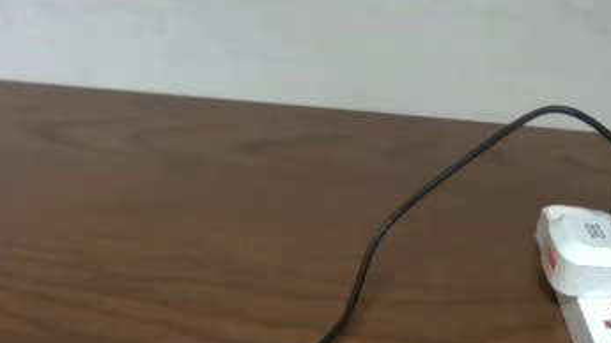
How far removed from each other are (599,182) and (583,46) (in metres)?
0.152

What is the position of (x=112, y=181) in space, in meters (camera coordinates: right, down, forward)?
(-0.152, 0.009, 0.489)

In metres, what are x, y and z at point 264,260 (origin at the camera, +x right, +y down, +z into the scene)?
(-0.026, 0.061, 0.395)

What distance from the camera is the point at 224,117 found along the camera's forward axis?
604mm

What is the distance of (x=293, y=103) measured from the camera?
2.095 ft

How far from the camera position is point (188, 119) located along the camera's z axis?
59.7cm

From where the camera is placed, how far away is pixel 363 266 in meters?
0.376

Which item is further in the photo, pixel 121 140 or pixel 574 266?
pixel 121 140

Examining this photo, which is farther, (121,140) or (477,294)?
(121,140)

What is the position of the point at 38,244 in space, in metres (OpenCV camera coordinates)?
(-0.177, 0.050, 0.413)

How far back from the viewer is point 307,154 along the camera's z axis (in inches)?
21.06

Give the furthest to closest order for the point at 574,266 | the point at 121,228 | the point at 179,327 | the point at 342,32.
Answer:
the point at 342,32 > the point at 121,228 > the point at 179,327 > the point at 574,266

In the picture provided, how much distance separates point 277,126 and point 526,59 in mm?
265

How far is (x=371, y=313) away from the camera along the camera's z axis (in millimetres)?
349

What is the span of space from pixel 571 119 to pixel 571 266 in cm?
33.3

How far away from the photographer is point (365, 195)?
1.546 feet

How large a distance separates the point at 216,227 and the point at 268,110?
0.713 ft

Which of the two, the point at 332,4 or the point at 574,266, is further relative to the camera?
the point at 332,4

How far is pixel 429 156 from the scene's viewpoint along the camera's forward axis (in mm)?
535

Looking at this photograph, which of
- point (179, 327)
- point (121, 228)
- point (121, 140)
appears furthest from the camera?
point (121, 140)

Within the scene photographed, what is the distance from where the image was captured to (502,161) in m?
0.526

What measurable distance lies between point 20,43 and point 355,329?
1.670 ft

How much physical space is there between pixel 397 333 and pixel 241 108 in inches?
13.91
